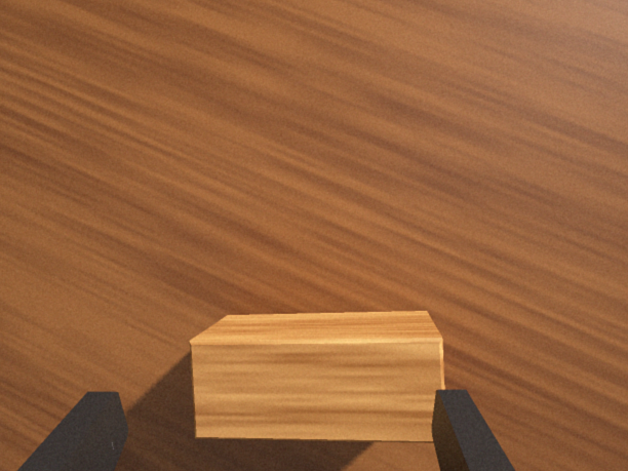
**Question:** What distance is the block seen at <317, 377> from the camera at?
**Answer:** 10.4 centimeters.

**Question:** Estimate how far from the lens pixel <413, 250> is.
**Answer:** Pixel <413, 250> sits about 13.0 centimeters away.

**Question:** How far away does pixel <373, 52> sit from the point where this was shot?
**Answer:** Depth: 13.0 centimeters.

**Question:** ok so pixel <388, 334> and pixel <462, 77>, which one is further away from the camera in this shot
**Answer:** That would be pixel <462, 77>.

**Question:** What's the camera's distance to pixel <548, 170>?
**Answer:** It's 12.5 centimeters away.

